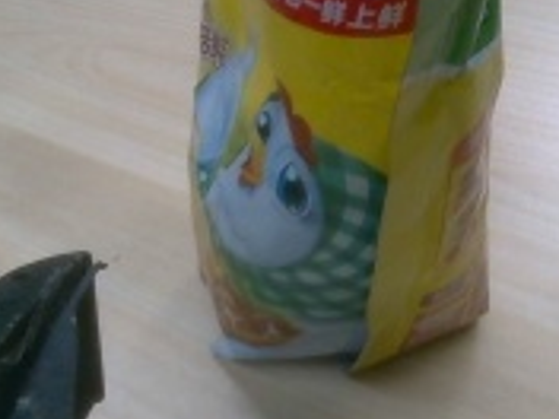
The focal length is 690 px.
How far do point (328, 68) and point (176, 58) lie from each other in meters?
0.249

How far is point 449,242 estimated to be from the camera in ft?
0.440

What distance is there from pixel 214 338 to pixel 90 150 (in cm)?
12.1

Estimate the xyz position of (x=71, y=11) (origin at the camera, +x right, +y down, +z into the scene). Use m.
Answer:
(-0.119, -0.113, 0.403)

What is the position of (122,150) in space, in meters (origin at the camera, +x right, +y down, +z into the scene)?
(-0.063, -0.024, 0.283)

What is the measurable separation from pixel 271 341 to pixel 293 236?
0.044 m

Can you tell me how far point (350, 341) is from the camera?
6.40 inches

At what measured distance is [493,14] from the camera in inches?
4.38

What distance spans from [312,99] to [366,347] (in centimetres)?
7.1

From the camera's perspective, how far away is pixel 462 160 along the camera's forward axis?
0.390ft

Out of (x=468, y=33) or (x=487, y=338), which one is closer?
(x=468, y=33)

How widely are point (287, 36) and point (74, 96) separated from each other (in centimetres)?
23.6

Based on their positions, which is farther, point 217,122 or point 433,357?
point 433,357

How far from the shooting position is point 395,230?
0.121 m

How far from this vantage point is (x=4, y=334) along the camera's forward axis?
0.241 feet

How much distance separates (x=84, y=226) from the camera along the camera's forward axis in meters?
0.245

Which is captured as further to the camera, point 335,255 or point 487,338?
point 487,338

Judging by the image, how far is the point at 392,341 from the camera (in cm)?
16.6

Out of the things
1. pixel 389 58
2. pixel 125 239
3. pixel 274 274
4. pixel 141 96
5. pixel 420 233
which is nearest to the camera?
pixel 389 58

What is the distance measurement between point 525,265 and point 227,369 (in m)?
0.096

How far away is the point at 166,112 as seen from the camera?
0.996 ft

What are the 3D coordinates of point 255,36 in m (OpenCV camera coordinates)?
(-0.004, -0.032, 0.130)

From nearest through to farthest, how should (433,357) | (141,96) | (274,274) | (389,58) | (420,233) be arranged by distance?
1. (389,58)
2. (420,233)
3. (274,274)
4. (433,357)
5. (141,96)
